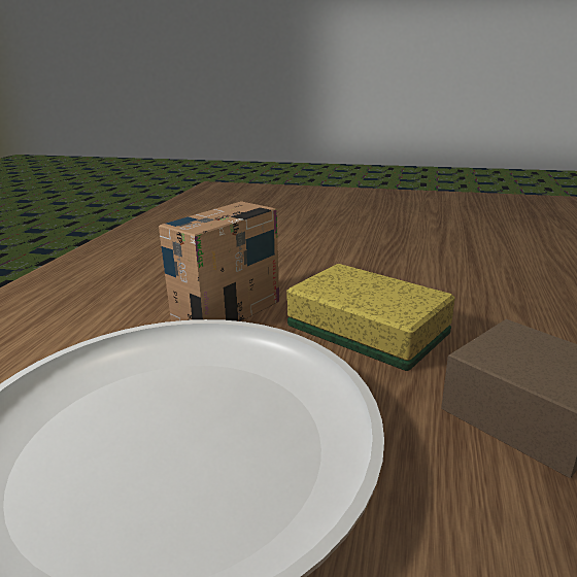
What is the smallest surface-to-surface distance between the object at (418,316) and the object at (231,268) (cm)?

2.7cm

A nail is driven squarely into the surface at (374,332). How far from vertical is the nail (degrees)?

90 deg

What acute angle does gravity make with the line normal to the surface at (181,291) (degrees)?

90 deg

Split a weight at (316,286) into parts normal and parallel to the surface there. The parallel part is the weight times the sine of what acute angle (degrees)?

0 deg

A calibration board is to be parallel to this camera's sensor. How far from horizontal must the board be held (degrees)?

66 deg

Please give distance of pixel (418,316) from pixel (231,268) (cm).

11.7cm

